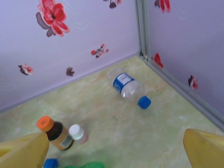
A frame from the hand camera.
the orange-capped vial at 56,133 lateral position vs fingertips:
left 120 mm
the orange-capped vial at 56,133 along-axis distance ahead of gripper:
143 mm
